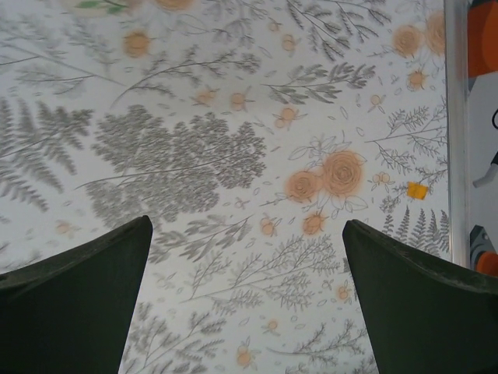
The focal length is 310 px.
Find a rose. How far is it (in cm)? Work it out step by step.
Pixel: (407, 38)
Edges: (399, 54), (413, 26)
Span in pixels = √((413 − 399)² + (54 − 26)²) = 31 px
Real span ≈ 3.0 cm
Distance = focal length × real span / span in pixels = 310 × 3.0 / 31 = 30.0 cm
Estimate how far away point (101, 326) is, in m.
0.101
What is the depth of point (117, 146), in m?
0.252
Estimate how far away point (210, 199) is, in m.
0.273
